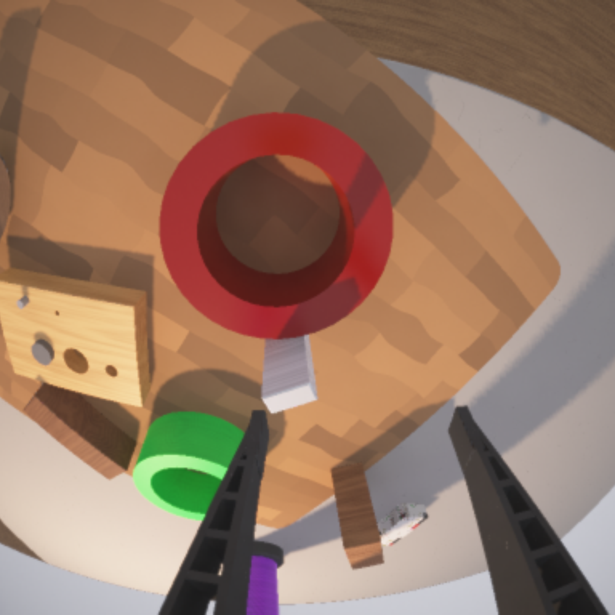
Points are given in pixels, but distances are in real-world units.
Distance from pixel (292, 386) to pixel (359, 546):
18.6 cm
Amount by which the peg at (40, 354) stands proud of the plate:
0.6 cm
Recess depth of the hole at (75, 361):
1.6 cm
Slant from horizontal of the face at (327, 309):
0 deg
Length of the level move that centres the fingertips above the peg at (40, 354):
22.0 cm
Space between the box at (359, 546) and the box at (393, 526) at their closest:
6.0 cm
